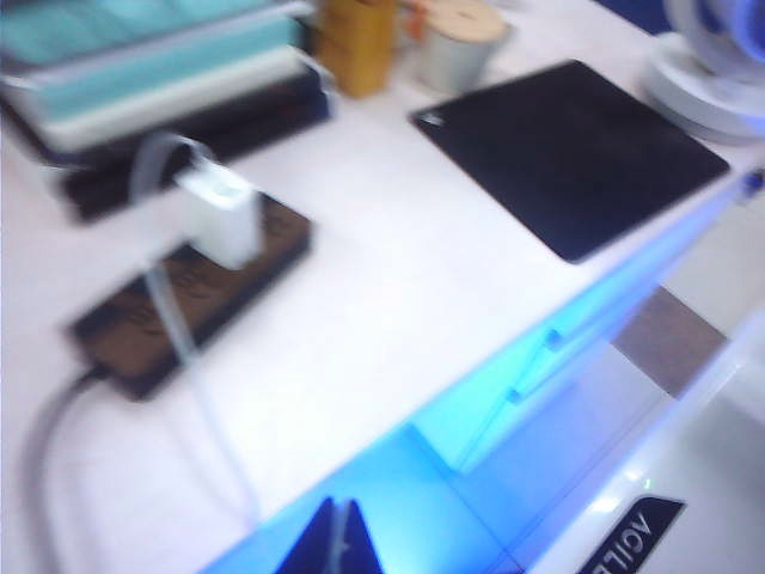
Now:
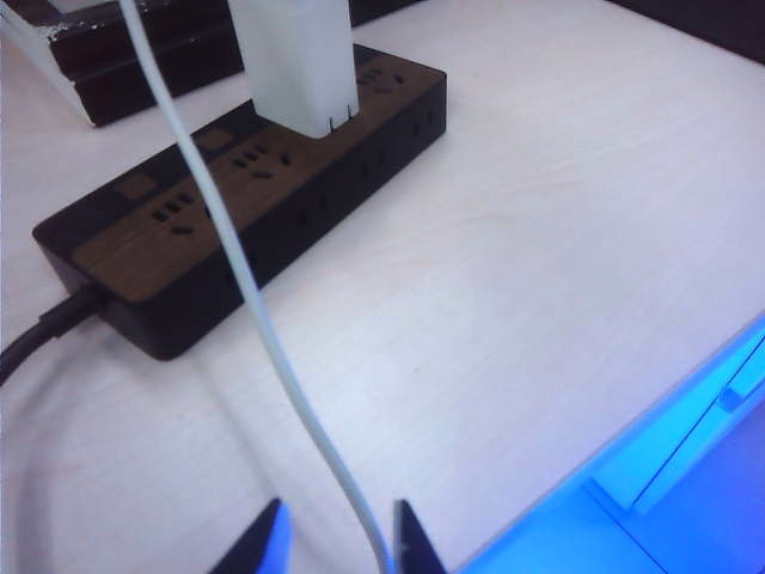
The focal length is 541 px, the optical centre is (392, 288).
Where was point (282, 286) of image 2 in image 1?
[208, 359]
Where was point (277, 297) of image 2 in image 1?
[205, 366]
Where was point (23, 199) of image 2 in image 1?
[30, 284]
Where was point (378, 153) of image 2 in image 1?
[269, 276]
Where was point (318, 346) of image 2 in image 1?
[227, 397]
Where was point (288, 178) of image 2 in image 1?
[215, 300]
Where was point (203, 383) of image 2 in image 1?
[163, 417]
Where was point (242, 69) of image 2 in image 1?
[179, 182]
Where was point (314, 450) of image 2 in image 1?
[224, 455]
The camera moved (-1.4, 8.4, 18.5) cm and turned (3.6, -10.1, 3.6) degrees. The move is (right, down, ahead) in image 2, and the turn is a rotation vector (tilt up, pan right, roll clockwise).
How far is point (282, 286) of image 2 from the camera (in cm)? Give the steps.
Match in image 1: (208, 359)
Lens distortion: small
With the camera's turn undone = (208, 359) rotated by (-3.6, 10.1, -3.6) degrees = (314, 398)
Disparity in y = 398 - 286 = 112 px
Pixels from centre = 398 - 288 = 110 px
Depth = (focal length × move down - pixels from centre × move ahead) / disparity = (541 × 8.4 - 110 × 18.5) / 112 = (4544.4 - 2035) / 112 = 2509.4 / 112 = 22.4 cm
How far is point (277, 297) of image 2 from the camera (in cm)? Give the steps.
Match in image 1: (205, 366)
Lens distortion: small
With the camera's turn undone = (205, 366) rotated by (-3.6, 10.1, -3.6) degrees = (311, 405)
Disparity in y = 405 - 297 = 108 px
Pixels from centre = 405 - 288 = 117 px
Depth = (focal length × move down - pixels from centre × move ahead) / disparity = (541 × 8.4 - 117 × 18.5) / 108 = (4544.4 - 2164.5) / 108 = 2379.9 / 108 = 22.0 cm
